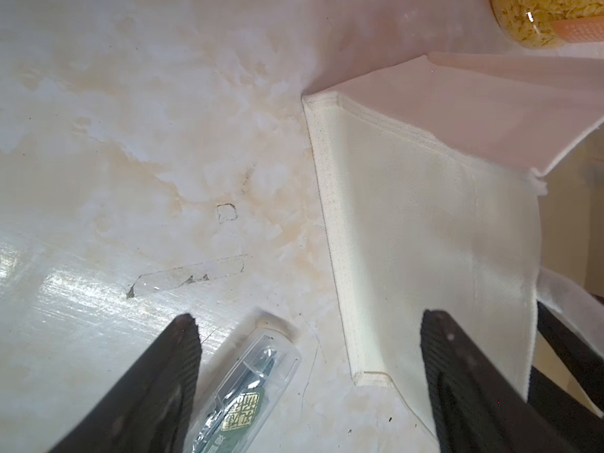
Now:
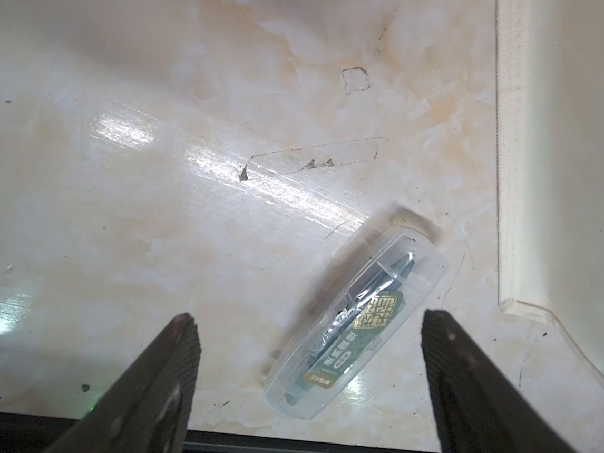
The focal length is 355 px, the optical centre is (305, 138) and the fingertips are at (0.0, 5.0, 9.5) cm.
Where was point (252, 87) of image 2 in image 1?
[145, 221]
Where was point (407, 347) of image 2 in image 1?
[271, 449]
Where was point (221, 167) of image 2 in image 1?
[111, 287]
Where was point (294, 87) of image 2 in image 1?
[179, 219]
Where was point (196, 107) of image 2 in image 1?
[96, 237]
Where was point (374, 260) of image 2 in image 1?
[241, 361]
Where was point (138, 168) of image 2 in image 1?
[33, 292]
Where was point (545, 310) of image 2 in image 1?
[384, 374]
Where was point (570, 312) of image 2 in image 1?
[401, 377]
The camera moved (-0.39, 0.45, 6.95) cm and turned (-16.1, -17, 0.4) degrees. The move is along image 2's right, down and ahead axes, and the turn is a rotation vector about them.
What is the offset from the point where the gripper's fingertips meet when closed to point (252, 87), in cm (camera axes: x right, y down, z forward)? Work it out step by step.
Match in image 1: (145, 221)
Lens distortion: small, but non-square pixels can throw off triangulation
Depth by eye ~ 15.1 cm
Right of the camera ~ -2.3 cm
Down from the camera ~ -2.0 cm
Offset = (right, down, depth) - fingertips = (-2.3, -2.0, 15.1) - (0.0, 5.0, 9.5) = (-2.3, -7.0, 5.6) cm
Between the fingers? no
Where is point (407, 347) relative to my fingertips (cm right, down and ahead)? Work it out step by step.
Match in image 1: (271, 449)
Lens distortion: small, but non-square pixels can throw off triangulation
Depth by eye ~ 24.0 cm
Right of the camera ~ 6.9 cm
Down from the camera ~ 13.3 cm
Offset = (right, down, depth) - fingertips = (6.9, 13.3, 24.0) - (0.0, 5.0, 9.5) = (6.9, 8.3, 14.5) cm
Between the fingers? no
